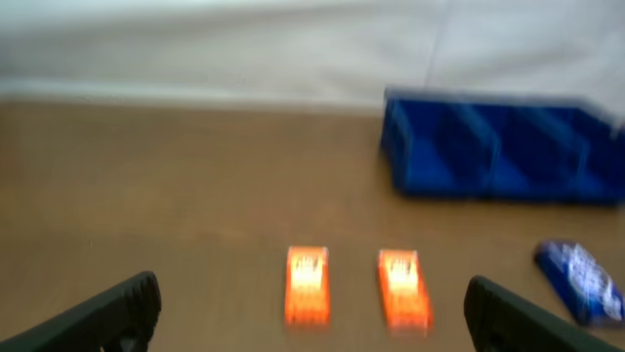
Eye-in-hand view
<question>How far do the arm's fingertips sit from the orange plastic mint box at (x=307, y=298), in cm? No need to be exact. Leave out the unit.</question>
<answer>17</answer>
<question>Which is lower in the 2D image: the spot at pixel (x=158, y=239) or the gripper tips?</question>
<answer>The gripper tips</answer>
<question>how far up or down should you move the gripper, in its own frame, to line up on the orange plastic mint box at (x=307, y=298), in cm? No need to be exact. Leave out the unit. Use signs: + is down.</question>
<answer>+13</answer>
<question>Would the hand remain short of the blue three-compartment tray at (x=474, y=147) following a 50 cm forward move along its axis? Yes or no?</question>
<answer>No</answer>
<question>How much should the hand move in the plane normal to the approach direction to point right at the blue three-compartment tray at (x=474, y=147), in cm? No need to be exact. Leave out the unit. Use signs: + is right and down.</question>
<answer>[+18, +6]</answer>
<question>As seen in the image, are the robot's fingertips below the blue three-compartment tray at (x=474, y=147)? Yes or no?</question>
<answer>Yes</answer>
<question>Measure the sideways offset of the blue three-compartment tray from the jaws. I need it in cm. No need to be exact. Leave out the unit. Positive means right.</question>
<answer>+18</answer>
